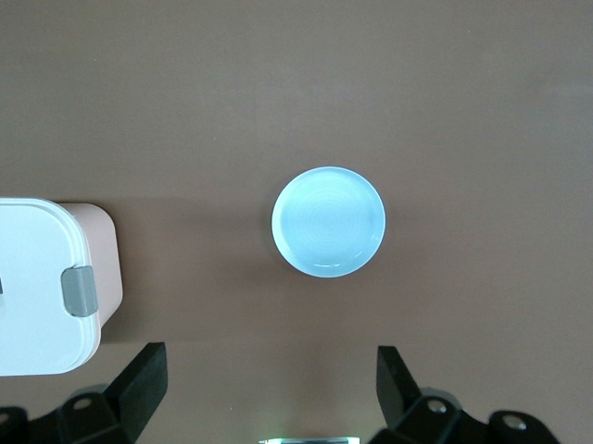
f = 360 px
How far must the fingertips go to be at the blue plate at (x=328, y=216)? Use a full sentence.
From the end effector fingertips to the blue plate it is 43.9 cm.
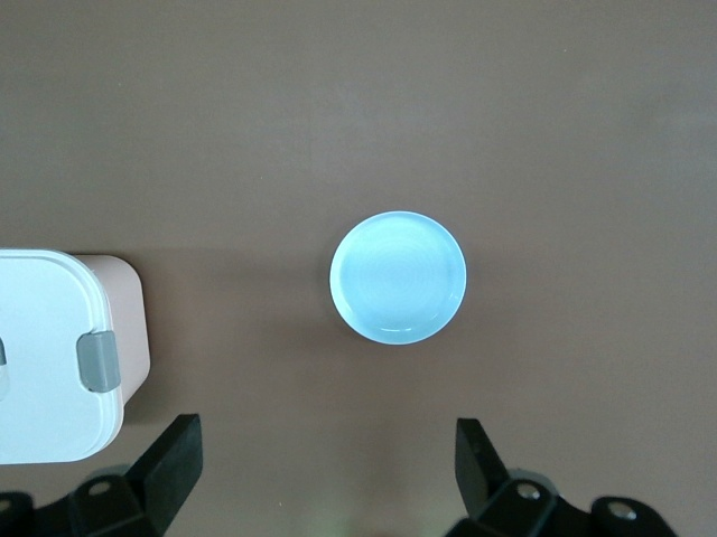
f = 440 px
How far must the fingertips go to be at the blue plate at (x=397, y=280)? Use a full sentence.
From the end effector fingertips to the blue plate it is 44.1 cm.
